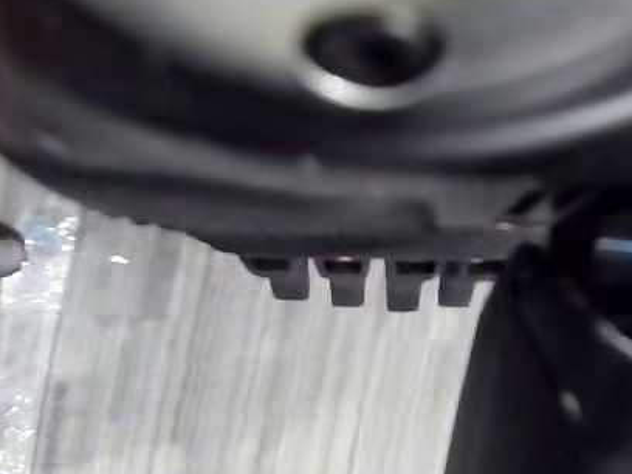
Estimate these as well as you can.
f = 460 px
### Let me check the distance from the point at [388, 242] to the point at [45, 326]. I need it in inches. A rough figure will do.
24 inches

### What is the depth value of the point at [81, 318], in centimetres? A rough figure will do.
60 centimetres

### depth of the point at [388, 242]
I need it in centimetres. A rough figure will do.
8 centimetres

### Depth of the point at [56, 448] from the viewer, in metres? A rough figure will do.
0.60 metres

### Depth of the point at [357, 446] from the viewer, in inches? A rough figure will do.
33 inches

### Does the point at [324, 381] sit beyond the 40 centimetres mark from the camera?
Yes

